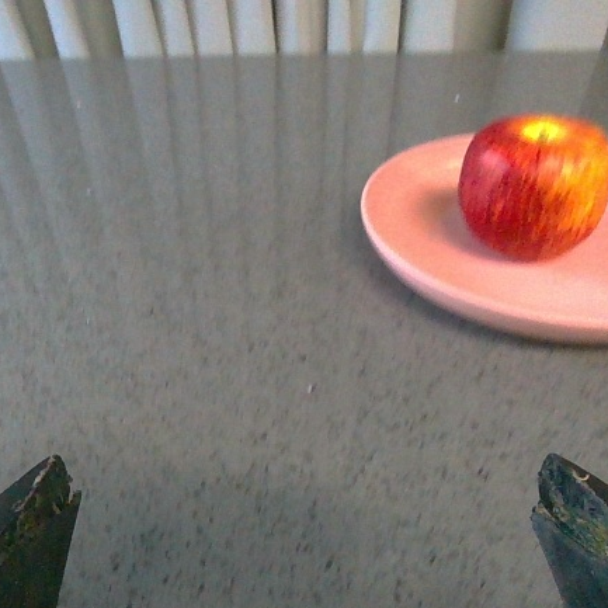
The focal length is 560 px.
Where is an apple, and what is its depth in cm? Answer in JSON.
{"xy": [535, 184], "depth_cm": 26.2}
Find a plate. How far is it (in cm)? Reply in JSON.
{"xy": [427, 253], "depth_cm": 31.2}
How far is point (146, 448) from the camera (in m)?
0.231
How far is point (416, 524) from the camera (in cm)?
19.6
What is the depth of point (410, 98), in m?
0.522
